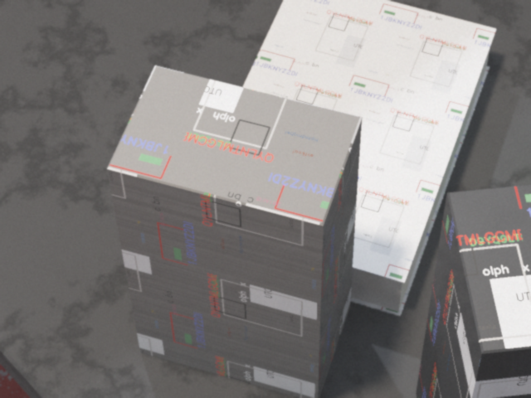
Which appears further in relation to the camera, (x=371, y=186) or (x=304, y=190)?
(x=371, y=186)

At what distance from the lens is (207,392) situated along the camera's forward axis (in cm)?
75.9

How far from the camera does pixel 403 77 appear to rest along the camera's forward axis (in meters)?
0.825

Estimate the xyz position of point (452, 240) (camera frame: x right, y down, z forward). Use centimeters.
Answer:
(7.6, 1.7, 60.1)

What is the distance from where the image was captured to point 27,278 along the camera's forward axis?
798 mm

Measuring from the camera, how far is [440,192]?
816 millimetres

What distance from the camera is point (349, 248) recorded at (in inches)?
28.31

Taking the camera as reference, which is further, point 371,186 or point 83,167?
point 83,167

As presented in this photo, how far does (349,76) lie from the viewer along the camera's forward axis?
2.711 feet

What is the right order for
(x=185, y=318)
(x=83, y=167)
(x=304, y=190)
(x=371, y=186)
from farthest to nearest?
(x=83, y=167) → (x=371, y=186) → (x=185, y=318) → (x=304, y=190)

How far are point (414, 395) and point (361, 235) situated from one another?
0.283 feet

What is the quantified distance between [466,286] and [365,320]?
0.205m

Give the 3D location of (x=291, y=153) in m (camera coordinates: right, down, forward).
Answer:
(0.011, -0.019, 0.633)

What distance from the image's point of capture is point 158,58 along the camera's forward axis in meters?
0.881

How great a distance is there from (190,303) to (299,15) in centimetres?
21.9

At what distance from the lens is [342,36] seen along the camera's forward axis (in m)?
0.843

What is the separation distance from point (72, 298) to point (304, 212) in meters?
0.216

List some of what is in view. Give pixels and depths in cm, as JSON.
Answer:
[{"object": "box", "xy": [237, 229], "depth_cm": 63.8}]
